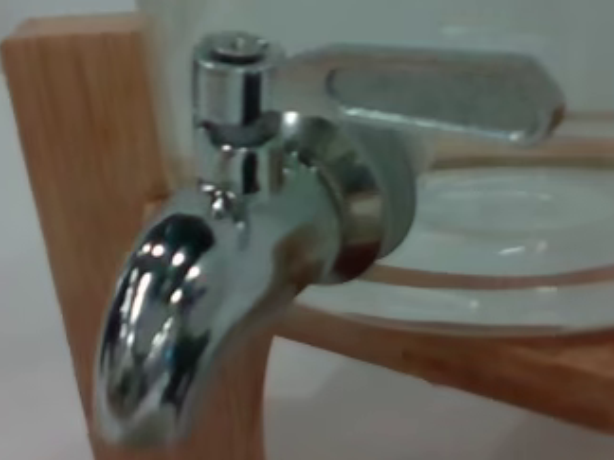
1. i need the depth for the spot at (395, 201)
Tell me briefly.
Depth: 19.4 centimeters.
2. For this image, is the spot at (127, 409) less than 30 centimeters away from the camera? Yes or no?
Yes
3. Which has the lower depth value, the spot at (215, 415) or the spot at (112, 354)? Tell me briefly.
The spot at (112, 354) is closer.
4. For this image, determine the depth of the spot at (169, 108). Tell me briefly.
The spot at (169, 108) sits about 23.3 centimeters away.
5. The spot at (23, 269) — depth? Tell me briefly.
Somewhere near 47.7 centimeters.
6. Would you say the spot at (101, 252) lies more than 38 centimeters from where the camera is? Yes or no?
No
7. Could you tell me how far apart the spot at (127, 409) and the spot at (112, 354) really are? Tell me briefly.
Close to 0.8 centimeters.
